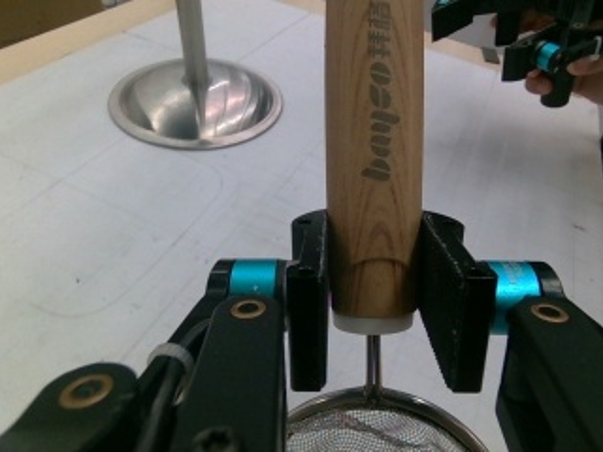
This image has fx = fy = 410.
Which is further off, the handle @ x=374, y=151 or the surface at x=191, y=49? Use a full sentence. Measured from the camera, the farther of the handle @ x=374, y=151 and the surface at x=191, y=49 is the surface at x=191, y=49.
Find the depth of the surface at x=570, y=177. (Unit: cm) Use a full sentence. The depth of the surface at x=570, y=177 is 35.1 centimetres.
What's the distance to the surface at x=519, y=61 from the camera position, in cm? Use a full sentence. The distance from the camera to the surface at x=519, y=61 is 27.8 centimetres.
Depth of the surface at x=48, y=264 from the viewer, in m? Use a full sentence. The surface at x=48, y=264 sits 0.252 metres from the camera.
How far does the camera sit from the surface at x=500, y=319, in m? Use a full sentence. The camera is separated from the surface at x=500, y=319 by 0.071 metres.
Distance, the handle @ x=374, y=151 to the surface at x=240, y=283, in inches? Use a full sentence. Going straight from the handle @ x=374, y=151 to the surface at x=240, y=283 covers 1.5 inches.
